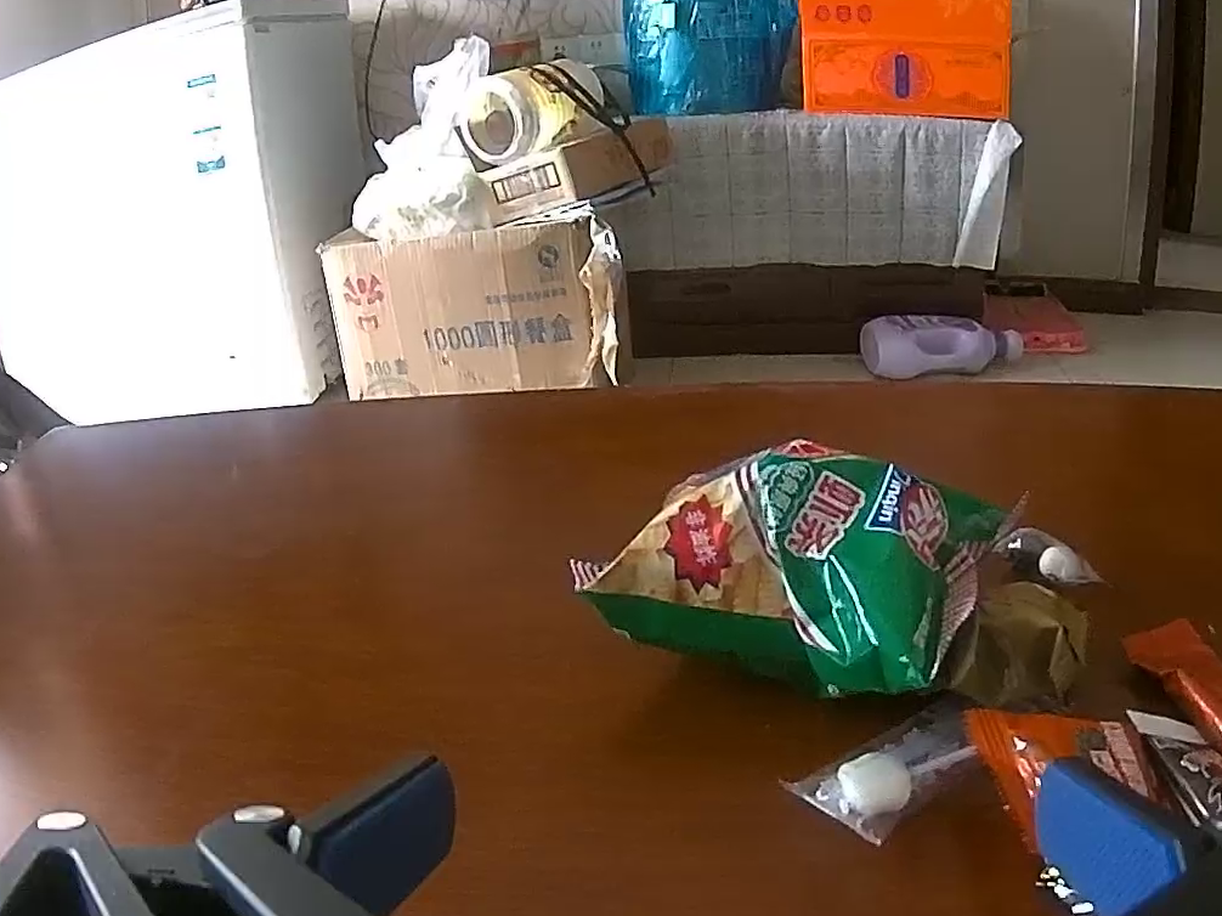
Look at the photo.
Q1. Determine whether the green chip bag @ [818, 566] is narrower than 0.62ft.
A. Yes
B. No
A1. A.

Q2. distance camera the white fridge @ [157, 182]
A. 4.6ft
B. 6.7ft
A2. A.

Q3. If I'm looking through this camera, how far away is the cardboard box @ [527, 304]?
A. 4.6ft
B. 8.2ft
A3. A.

